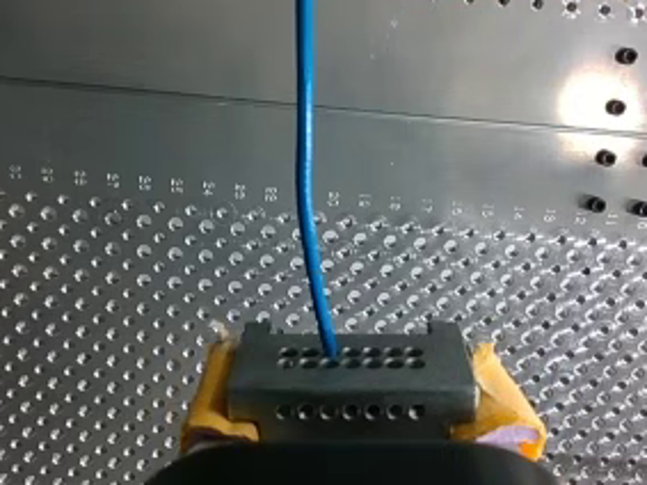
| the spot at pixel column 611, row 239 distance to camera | 45 centimeters. |
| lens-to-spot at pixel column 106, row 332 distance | 47 centimeters. |
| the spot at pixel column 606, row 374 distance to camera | 47 centimeters. |
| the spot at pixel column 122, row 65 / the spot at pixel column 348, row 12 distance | 14 centimeters. |
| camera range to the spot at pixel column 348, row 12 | 41 centimeters. |
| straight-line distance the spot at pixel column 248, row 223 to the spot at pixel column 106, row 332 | 12 centimeters. |
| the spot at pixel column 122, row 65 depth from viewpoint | 42 centimeters. |
